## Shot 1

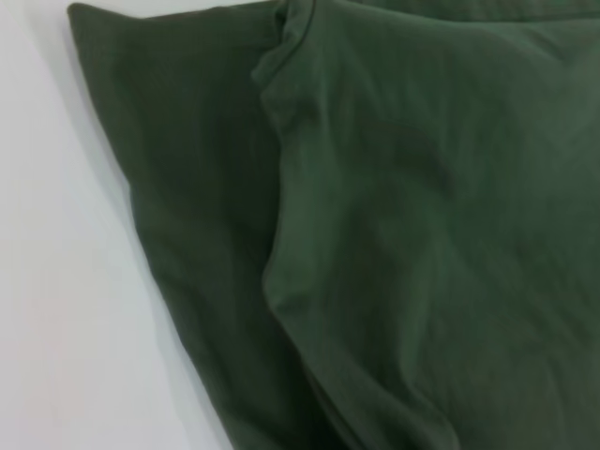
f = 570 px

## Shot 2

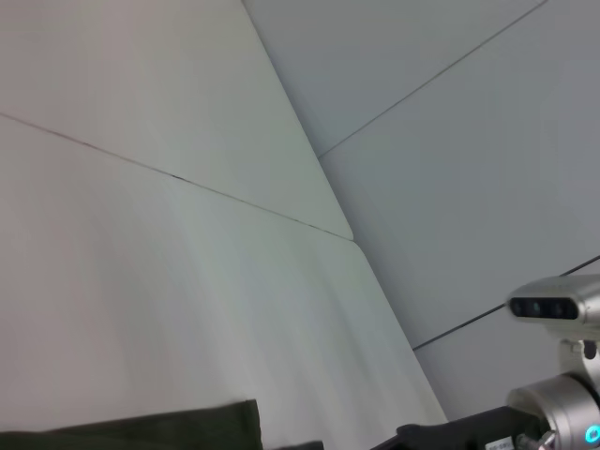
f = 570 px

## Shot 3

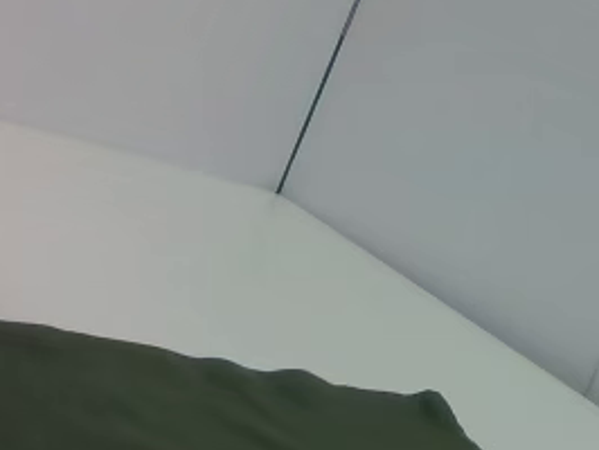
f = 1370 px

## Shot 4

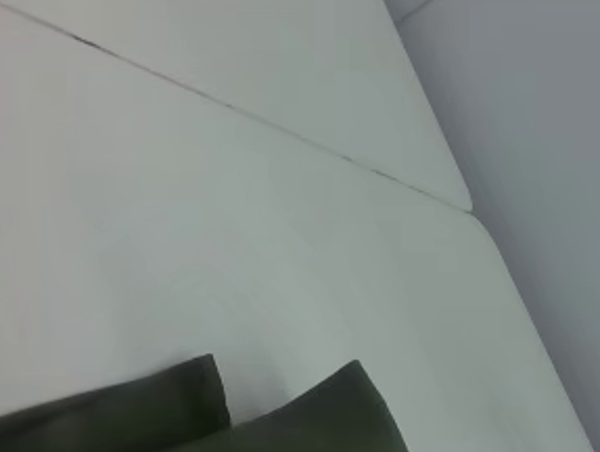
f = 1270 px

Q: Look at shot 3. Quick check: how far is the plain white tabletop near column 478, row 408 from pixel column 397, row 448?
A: 17.6 cm
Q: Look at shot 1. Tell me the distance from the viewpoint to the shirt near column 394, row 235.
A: 22.3 cm
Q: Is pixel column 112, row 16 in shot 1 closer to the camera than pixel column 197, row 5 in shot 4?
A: Yes
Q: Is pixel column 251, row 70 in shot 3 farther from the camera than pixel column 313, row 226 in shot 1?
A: Yes
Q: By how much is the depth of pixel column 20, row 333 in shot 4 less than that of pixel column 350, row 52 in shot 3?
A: 86.1 cm
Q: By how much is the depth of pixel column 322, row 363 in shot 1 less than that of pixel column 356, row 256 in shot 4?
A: 48.6 cm
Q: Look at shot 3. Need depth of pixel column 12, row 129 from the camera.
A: 107.8 cm
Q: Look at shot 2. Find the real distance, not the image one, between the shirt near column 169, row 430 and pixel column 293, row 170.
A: 56.1 cm
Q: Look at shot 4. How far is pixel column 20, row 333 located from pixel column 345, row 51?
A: 49.9 cm
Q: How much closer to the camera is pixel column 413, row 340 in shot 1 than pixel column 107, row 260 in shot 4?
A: 26.1 cm
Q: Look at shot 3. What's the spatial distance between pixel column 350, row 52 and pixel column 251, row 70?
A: 9.8 cm
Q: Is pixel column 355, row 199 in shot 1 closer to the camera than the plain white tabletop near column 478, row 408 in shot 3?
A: Yes
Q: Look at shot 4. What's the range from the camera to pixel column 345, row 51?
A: 86.5 cm
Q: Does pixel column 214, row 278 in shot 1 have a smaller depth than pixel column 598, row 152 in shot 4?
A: Yes
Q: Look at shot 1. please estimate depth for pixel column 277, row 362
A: 20.4 cm
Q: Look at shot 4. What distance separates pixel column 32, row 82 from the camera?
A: 49.4 cm
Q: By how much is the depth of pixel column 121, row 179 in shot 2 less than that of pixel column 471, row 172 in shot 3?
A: 69.7 cm
